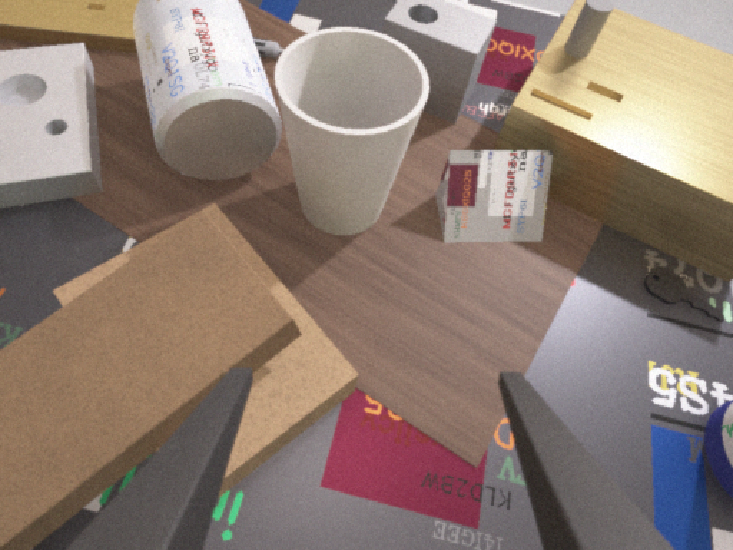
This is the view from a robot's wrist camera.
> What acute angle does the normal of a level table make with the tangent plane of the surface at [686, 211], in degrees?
0
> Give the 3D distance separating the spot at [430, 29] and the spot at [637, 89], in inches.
6
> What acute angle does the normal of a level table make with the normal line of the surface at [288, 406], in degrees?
0
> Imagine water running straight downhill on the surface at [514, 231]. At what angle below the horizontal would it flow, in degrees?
48
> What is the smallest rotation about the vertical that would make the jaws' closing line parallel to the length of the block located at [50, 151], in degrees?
73
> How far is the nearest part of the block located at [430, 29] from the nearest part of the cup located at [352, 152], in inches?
3
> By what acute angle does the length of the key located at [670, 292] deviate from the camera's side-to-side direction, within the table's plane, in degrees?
36
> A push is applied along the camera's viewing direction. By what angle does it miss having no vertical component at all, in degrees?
60
